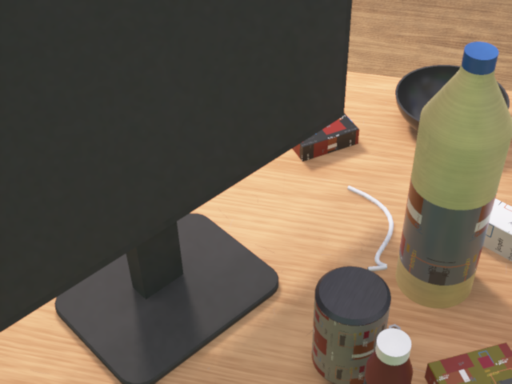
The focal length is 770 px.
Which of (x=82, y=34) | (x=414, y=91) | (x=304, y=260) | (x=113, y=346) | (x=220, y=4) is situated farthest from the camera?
(x=414, y=91)

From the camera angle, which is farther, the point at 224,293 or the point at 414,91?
the point at 414,91

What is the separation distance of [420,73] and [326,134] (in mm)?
192

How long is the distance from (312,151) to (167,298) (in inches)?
12.10

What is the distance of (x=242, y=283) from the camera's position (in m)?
0.89

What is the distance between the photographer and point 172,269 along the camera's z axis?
0.88 meters

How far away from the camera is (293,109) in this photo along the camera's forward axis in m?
0.87

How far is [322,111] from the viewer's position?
912mm

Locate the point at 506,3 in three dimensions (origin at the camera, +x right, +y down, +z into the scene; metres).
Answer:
(0.871, -0.654, 2.665)

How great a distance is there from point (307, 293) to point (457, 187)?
0.23m

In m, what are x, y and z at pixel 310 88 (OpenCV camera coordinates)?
(0.061, -0.117, 0.870)

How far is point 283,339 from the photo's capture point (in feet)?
2.75

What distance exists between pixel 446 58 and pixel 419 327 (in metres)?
1.73

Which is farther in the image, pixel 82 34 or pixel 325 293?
pixel 325 293

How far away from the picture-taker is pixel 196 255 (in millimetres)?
918

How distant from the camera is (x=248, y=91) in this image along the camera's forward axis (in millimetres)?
795

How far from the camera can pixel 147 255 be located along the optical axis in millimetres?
832
